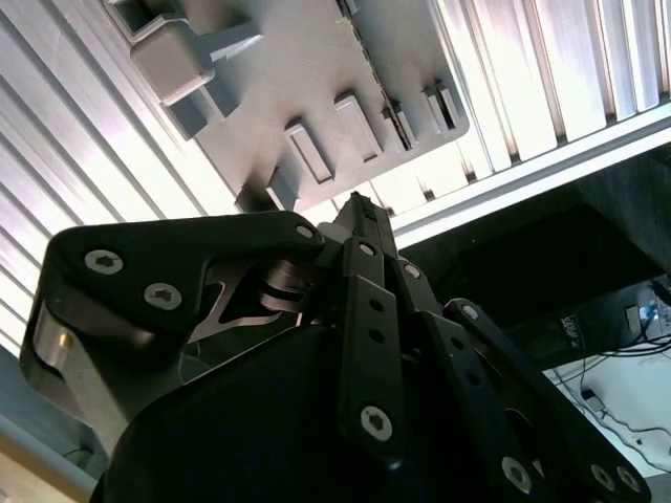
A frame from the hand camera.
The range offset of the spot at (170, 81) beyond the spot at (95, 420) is 12 cm.
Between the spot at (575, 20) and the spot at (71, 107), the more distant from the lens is the spot at (71, 107).
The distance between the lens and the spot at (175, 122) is 31 cm.
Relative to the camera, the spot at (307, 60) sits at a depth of 32 cm.
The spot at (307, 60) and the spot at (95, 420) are 30 cm apart.
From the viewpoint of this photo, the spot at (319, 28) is 31 cm away.
